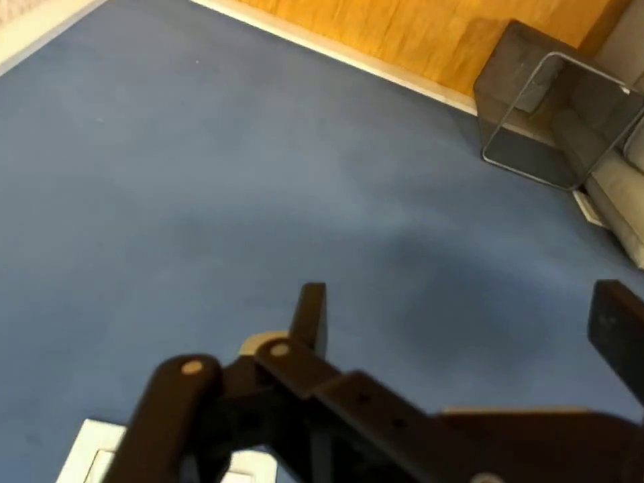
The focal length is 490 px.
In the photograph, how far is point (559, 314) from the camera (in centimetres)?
74.6

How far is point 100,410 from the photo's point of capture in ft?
1.393

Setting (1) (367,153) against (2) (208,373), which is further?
(1) (367,153)

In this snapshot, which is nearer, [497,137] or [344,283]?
[344,283]

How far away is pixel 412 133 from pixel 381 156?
16.6cm

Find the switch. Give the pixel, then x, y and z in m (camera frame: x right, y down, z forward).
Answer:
(249, 463), at (-0.060, 0.189, 0.425)

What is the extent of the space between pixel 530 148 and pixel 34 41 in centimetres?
103.8

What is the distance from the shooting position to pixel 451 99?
124.5 cm

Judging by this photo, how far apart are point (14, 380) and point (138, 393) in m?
0.094

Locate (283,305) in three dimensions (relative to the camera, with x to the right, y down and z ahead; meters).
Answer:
(-0.044, 0.074, 0.575)

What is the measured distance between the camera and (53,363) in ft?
1.451

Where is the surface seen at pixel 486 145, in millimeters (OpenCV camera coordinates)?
(368, -215, 1071)

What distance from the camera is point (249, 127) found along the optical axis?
0.826 metres

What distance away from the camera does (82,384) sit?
17.17 inches

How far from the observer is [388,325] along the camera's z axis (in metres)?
0.609

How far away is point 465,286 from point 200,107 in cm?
50.9

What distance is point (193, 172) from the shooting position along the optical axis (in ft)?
2.282

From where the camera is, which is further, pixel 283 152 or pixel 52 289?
pixel 283 152
